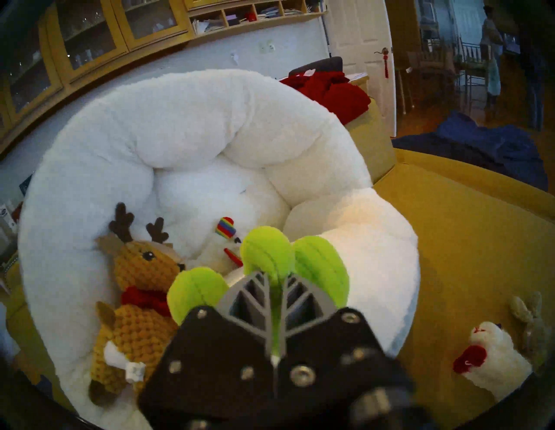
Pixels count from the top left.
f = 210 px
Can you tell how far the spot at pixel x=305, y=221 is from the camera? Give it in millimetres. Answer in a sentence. From the viewpoint of this photo, the spot at pixel x=305, y=221 is 378mm away.
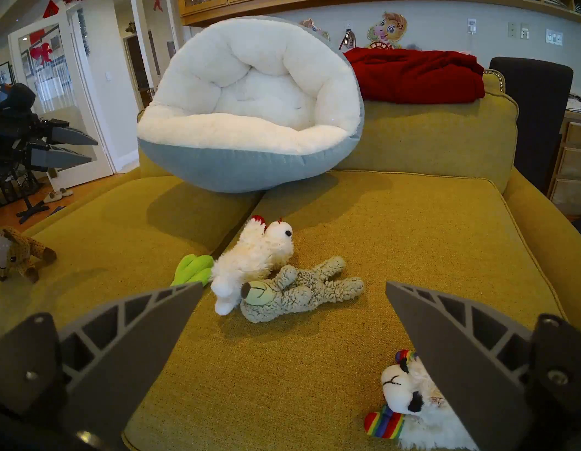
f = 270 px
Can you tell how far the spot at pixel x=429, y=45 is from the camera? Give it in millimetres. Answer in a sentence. From the viewpoint of this photo, the spot at pixel x=429, y=45 is 1685mm away.
